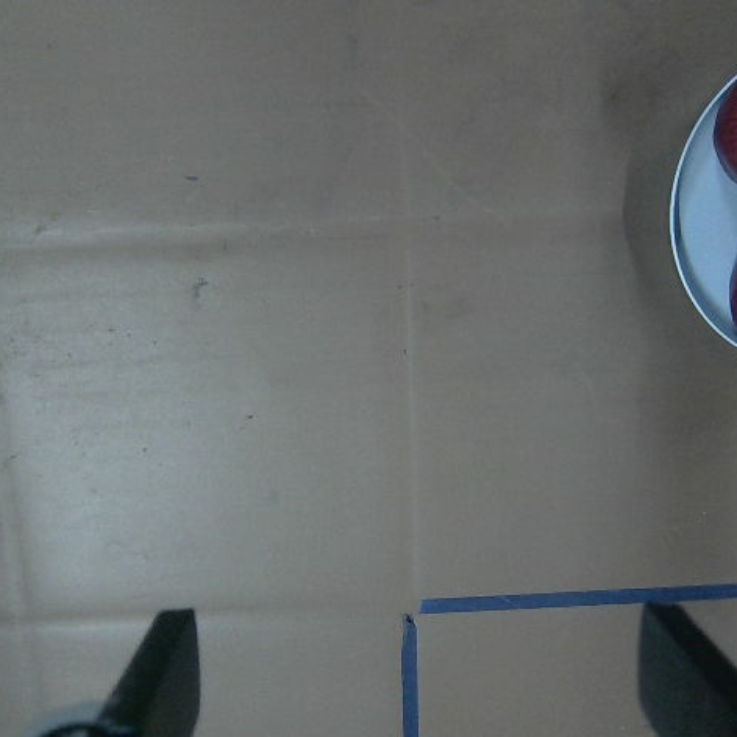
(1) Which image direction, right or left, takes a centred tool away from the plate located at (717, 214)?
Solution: Left
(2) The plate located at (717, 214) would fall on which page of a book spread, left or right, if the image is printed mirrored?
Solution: Left
